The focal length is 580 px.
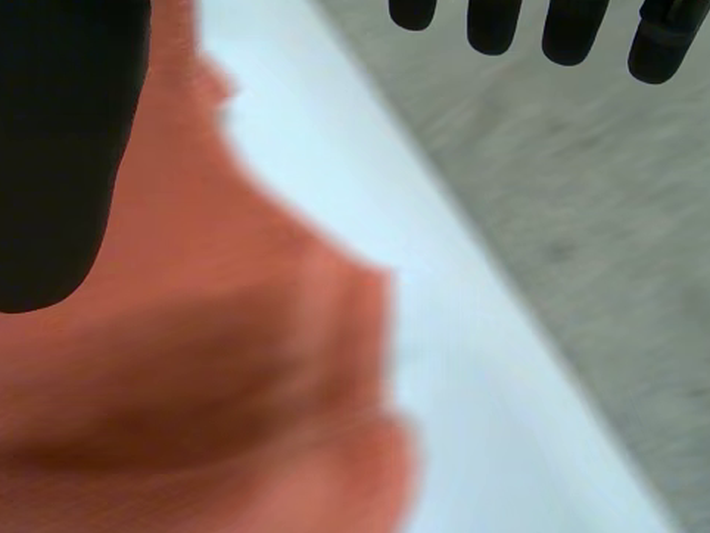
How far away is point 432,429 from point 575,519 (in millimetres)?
169

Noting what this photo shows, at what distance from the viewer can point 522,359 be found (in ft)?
1.880

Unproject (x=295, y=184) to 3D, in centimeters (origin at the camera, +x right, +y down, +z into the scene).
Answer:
(-4.6, -6.4, 45.8)

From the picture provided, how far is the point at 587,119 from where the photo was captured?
0.609 meters

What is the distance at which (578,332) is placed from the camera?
2.105 ft

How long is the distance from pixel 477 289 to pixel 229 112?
11.94 inches

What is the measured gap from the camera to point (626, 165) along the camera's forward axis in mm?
593

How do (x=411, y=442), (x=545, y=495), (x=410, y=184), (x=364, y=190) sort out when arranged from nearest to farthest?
(x=411, y=442)
(x=545, y=495)
(x=364, y=190)
(x=410, y=184)

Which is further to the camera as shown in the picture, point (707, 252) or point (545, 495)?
point (707, 252)

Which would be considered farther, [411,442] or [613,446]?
[613,446]

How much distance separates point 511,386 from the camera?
520 mm

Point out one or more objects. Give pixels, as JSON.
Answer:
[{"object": "towel", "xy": [171, 468]}]

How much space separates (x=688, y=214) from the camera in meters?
0.567

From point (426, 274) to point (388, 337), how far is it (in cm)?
12.2

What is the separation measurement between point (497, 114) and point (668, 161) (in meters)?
0.192

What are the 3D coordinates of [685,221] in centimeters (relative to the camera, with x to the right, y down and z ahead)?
(33.6, -4.6, 56.9)

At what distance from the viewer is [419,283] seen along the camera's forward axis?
1.668 ft

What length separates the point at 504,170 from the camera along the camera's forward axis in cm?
66.6
